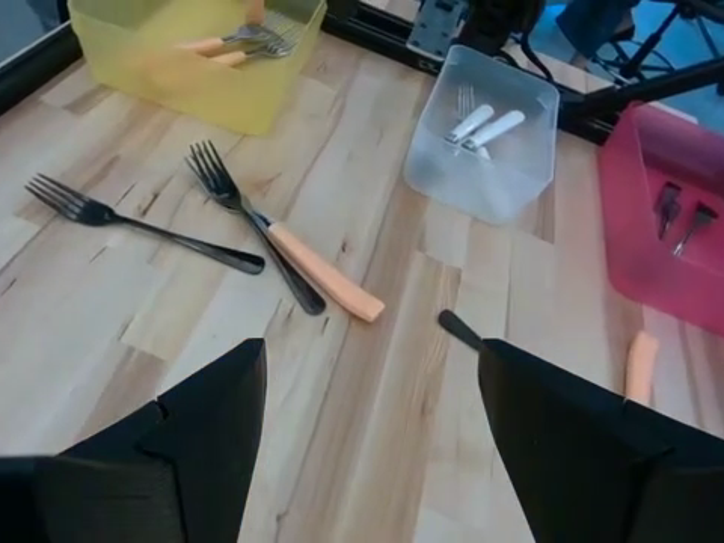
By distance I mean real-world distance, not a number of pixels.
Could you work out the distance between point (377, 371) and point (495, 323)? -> 11.8 cm
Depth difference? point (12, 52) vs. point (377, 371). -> 124.8 cm
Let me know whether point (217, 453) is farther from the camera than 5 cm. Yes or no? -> yes
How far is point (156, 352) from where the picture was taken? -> 30.4 cm
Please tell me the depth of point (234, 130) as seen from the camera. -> 44.9 cm
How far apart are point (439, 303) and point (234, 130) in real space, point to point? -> 24.5 cm
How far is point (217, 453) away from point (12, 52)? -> 207.9 cm
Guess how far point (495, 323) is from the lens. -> 40.6 cm
